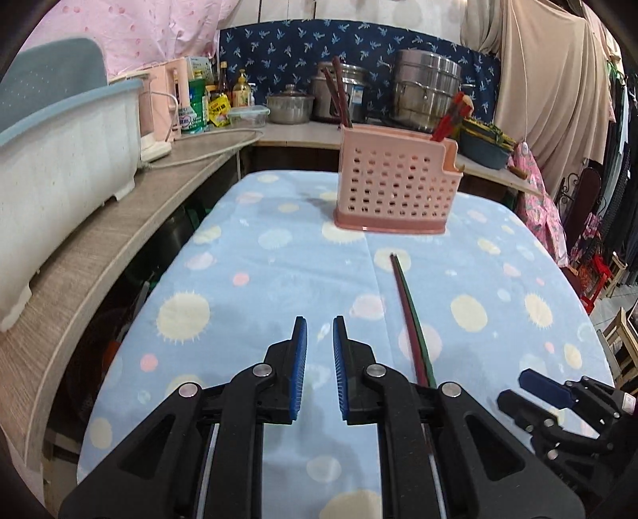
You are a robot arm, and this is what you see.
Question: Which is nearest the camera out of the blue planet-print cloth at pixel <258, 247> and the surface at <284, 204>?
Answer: blue planet-print cloth at pixel <258, 247>

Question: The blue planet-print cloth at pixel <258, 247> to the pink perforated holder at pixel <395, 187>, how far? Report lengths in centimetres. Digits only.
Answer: 20.4

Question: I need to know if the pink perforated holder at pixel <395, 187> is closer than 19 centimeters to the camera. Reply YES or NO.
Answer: NO

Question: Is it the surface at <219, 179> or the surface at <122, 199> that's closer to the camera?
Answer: surface at <122, 199>

